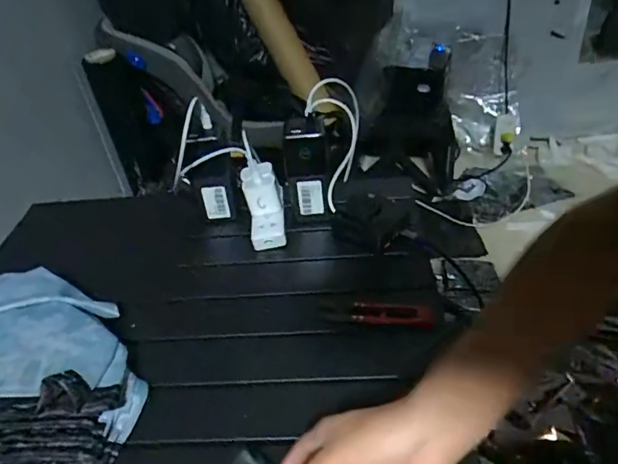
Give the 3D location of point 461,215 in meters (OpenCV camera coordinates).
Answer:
(0.409, -0.044, 1.293)

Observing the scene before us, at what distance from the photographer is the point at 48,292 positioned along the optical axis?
518mm

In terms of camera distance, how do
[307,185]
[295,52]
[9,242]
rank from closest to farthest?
[307,185], [9,242], [295,52]

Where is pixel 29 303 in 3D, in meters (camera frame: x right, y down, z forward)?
(-0.287, 0.074, 0.498)

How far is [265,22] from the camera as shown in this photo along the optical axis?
3.873 ft

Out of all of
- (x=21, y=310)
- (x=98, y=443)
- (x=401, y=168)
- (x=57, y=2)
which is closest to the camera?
(x=98, y=443)

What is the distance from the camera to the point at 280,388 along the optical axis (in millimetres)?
460

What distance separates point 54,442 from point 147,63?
95.0cm

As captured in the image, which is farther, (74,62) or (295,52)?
(295,52)

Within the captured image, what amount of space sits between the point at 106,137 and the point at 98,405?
932mm

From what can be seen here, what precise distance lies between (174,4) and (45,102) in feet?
1.318

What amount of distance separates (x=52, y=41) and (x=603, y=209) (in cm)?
113.2

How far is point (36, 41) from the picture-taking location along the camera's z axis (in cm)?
106.4

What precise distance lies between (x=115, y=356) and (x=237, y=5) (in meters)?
0.935

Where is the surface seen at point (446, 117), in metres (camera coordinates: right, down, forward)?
(0.424, -0.355, 1.496)

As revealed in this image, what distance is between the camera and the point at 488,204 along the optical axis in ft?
4.309

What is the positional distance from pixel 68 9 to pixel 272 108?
54.2 centimetres

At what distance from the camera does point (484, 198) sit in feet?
4.341

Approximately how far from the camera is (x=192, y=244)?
655mm

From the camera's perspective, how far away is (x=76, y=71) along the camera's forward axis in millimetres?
1112

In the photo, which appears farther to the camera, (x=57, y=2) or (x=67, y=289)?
(x=57, y=2)

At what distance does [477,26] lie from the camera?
125.9 cm

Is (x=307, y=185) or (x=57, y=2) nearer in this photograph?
(x=307, y=185)
